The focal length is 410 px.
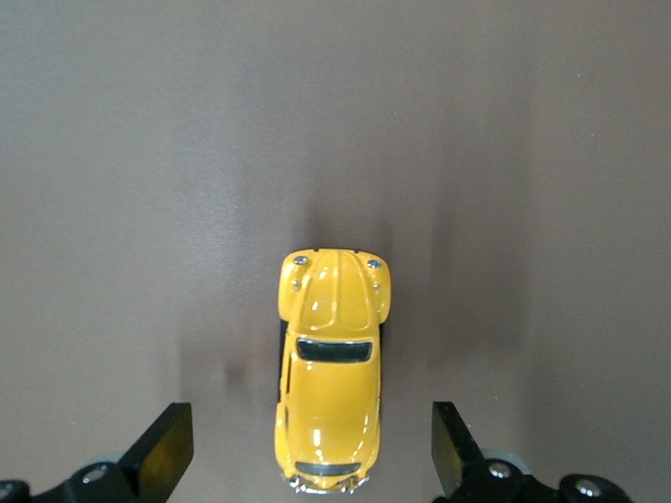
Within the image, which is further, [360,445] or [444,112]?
[444,112]

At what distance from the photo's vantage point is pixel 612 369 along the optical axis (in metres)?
0.194

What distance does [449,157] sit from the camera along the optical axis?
0.182 meters

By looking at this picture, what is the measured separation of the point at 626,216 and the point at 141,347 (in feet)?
0.759

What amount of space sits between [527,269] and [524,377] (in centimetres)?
5.2

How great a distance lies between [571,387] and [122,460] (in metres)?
0.191

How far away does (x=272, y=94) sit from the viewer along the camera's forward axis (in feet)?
0.577

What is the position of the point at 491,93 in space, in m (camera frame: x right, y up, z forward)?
(0.068, 0.073, 0.181)

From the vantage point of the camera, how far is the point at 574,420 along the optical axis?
0.641 ft

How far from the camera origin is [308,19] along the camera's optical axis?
17.4 cm

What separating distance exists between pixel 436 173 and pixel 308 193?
0.191ft

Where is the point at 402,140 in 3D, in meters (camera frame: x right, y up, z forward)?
(0.028, 0.051, 0.181)

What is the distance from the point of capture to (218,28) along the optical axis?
0.565 feet

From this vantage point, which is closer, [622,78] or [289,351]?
[289,351]

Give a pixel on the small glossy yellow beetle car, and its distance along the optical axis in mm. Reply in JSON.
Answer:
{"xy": [330, 372], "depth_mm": 156}

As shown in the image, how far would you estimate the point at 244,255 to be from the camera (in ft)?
0.593

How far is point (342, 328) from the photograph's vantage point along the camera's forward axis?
16.1 cm
